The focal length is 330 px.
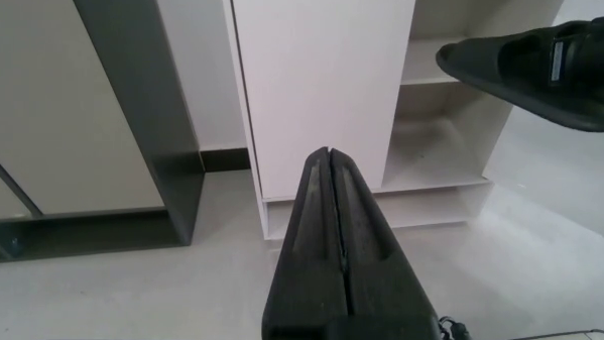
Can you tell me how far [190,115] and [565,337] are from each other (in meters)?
0.848

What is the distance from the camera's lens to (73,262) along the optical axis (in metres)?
0.671

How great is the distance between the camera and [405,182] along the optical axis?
0.633 metres

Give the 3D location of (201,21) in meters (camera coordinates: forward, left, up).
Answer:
(0.652, 0.200, 0.294)

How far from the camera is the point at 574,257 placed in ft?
2.151

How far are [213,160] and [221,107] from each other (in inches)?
5.95

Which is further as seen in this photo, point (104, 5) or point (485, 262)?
point (485, 262)

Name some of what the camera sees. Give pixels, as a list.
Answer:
- black slippers (531, 74)

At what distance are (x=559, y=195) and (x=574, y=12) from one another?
0.292m

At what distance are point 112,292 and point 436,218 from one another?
26.30 inches

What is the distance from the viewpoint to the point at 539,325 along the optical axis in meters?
0.563

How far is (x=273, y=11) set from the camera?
418mm

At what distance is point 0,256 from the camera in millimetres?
663

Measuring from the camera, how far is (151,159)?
1.789ft

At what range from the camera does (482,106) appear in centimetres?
63.3

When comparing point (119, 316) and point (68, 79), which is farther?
point (119, 316)

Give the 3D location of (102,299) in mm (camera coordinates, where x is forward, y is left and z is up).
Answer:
(614, 377, -244)
